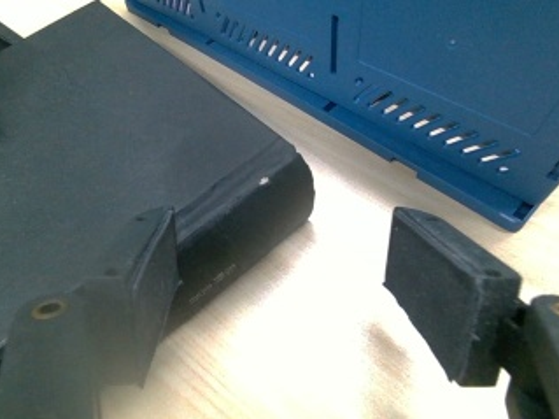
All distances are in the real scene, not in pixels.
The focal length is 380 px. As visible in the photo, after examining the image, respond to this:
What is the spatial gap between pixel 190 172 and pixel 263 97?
9.4 centimetres

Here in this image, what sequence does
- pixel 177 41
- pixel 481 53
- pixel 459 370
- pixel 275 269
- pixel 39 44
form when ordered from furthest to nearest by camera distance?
1. pixel 177 41
2. pixel 39 44
3. pixel 275 269
4. pixel 481 53
5. pixel 459 370

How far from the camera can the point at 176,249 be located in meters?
0.090

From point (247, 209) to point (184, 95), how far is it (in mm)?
59

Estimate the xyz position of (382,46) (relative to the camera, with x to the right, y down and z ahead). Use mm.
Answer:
(34, -54, 129)

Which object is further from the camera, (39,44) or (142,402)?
(39,44)

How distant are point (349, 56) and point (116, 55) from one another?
0.322 ft

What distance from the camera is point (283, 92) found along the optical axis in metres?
0.177

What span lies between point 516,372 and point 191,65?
7.60 inches

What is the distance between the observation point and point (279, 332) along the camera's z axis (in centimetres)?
12.6

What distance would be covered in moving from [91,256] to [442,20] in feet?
0.374

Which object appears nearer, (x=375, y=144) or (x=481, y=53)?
(x=481, y=53)

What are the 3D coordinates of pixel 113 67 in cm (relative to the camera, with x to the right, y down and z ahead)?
(-7.0, -6.0, 15.5)

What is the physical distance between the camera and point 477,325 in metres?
0.072

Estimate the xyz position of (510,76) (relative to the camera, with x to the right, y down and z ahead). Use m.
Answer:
(0.062, -0.036, 0.108)

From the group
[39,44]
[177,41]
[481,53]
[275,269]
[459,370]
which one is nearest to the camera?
[459,370]

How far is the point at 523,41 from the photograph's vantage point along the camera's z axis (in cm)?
10.0

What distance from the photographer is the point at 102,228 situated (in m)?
0.095

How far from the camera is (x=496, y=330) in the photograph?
0.072m

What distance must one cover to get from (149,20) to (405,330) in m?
0.222

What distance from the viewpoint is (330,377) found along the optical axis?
0.386 feet

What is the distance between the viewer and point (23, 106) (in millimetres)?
143

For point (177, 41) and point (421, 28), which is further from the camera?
point (177, 41)
